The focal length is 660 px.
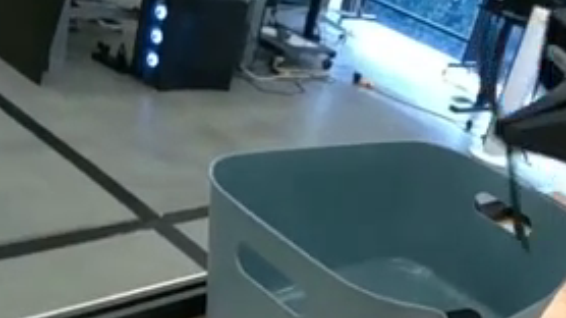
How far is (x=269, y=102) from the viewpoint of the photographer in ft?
11.51

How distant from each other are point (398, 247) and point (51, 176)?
74.78 inches

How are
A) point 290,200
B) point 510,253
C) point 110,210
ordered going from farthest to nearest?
point 110,210, point 510,253, point 290,200

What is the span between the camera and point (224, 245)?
0.40m

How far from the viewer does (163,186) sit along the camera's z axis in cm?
240.3

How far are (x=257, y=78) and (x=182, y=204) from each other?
163.2 centimetres

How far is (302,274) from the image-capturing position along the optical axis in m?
0.34

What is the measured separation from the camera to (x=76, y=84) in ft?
10.19

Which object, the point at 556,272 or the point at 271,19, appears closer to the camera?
the point at 556,272

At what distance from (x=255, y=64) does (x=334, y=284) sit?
11.941ft

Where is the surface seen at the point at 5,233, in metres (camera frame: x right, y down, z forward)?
(-0.726, 0.208, 1.950)

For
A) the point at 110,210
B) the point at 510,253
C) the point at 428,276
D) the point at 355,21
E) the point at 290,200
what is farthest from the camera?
the point at 355,21

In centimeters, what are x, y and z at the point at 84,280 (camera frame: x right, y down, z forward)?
(-49.8, 31.8, 181.8)

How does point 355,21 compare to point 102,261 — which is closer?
point 102,261

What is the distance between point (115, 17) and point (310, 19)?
1.35 metres

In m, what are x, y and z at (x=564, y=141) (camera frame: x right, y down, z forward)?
(0.159, -0.011, 0.356)

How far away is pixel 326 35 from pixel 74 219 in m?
3.04

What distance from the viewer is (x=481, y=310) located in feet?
1.77

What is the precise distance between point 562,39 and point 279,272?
0.24 metres

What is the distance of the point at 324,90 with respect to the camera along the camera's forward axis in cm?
395.0

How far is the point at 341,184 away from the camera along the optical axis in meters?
0.51

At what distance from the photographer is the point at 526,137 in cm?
35.6

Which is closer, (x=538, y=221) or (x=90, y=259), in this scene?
(x=538, y=221)
